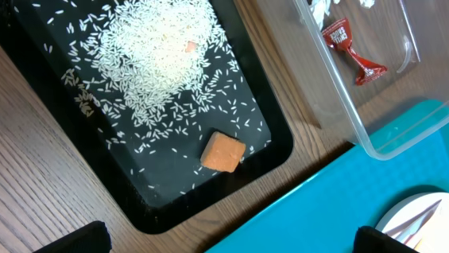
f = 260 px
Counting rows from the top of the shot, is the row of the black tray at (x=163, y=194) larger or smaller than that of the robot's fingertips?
smaller
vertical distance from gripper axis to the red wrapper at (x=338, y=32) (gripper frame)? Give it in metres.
0.059 m up
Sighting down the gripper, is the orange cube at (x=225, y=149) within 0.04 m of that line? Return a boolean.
false
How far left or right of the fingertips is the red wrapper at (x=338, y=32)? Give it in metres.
0.115 m right
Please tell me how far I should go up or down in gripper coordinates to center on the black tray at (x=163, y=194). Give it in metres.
0.108 m down
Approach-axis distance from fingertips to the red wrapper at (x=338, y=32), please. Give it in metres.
approx. 0.232 m
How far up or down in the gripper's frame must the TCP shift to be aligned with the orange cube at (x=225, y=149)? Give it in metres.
0.054 m down
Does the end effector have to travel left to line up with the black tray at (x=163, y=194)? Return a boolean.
true
